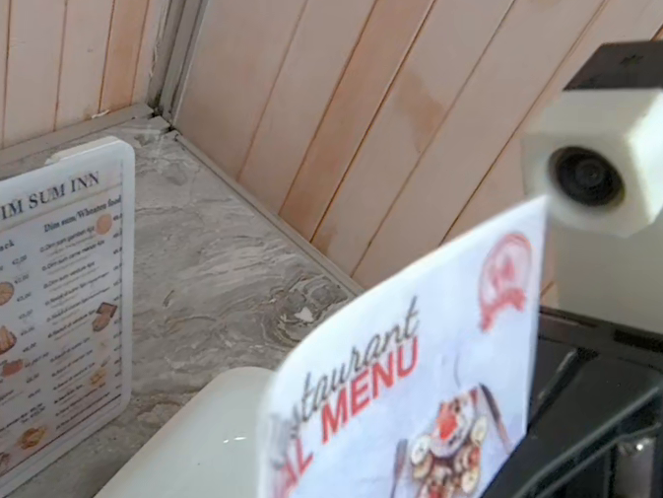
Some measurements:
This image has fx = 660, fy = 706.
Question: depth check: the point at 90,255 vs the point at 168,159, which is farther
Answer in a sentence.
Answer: Between the point at 90,255 and the point at 168,159, the object deeper in the scene is the point at 168,159.

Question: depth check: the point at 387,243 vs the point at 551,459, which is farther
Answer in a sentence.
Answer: Between the point at 387,243 and the point at 551,459, the object deeper in the scene is the point at 387,243.

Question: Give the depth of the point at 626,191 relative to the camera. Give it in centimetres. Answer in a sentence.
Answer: The point at 626,191 is at a depth of 17.5 centimetres.

